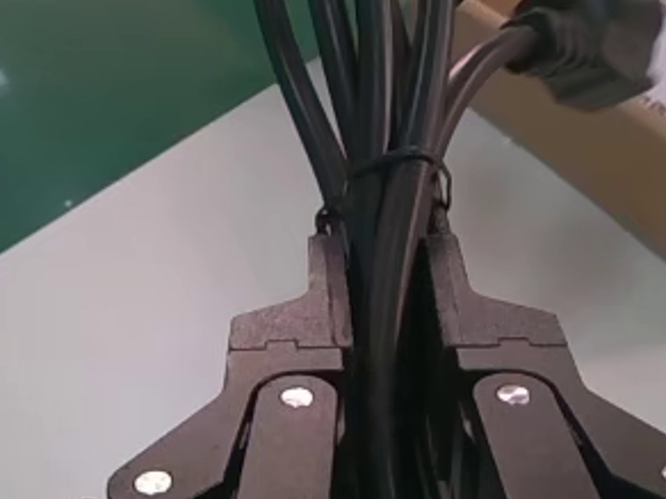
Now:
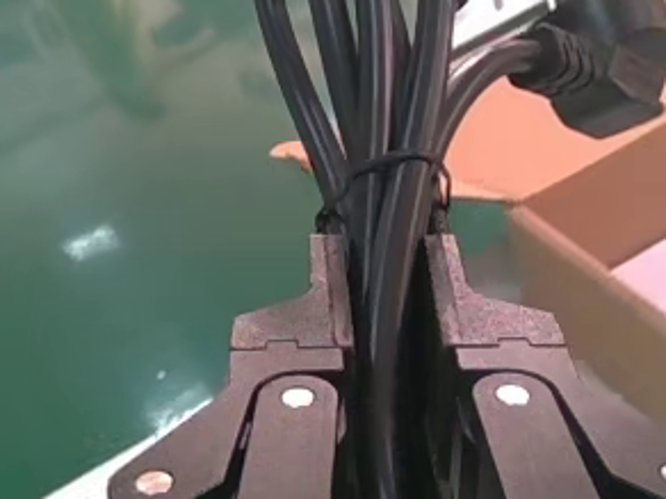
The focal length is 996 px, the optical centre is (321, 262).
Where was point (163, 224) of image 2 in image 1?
[54, 58]
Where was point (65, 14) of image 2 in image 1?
out of view
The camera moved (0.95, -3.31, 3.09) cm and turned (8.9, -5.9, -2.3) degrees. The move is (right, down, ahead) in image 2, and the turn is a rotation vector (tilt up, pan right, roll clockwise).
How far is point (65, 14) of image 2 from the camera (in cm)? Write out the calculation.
Match in image 1: out of view, so can't triangulate
Estimated depth ≈ 340.3 cm
